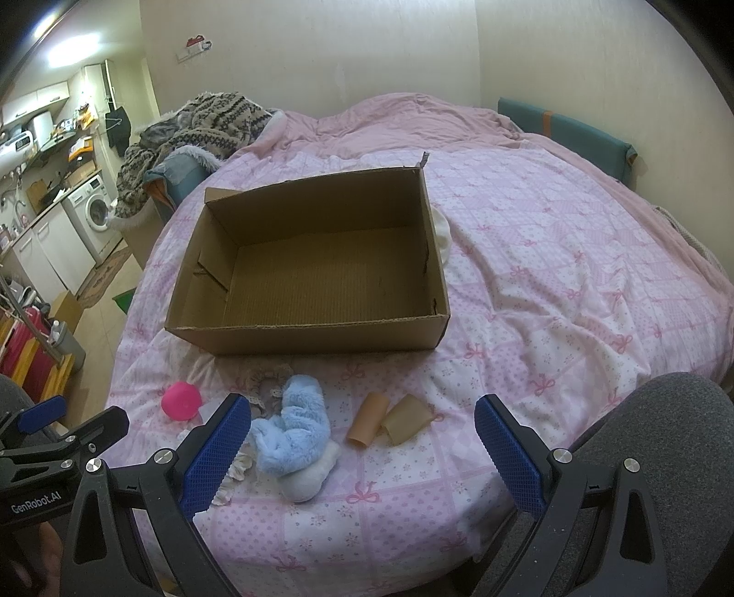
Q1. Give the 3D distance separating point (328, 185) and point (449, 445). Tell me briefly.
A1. Straight line: 11.8in.

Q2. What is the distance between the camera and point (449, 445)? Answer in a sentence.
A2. I'd estimate 8.2in.

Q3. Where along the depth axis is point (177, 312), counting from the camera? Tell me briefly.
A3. About 10.4in from the camera.

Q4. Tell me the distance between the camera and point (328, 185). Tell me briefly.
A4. About 12.0in.

